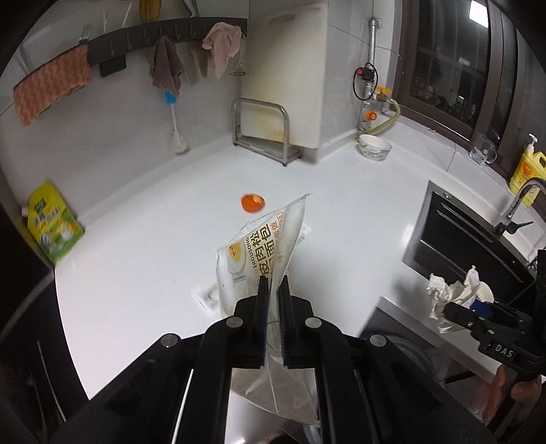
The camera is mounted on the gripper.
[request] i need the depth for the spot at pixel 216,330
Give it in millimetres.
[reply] 72 millimetres.
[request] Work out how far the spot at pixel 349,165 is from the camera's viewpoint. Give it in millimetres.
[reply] 580 millimetres.
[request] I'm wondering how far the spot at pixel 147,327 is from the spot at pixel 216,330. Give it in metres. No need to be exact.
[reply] 0.27 metres.
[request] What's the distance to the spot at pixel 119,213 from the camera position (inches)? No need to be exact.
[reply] 17 inches.
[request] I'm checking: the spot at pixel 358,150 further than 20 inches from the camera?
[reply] Yes.
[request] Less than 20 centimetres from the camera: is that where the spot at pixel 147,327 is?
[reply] No.
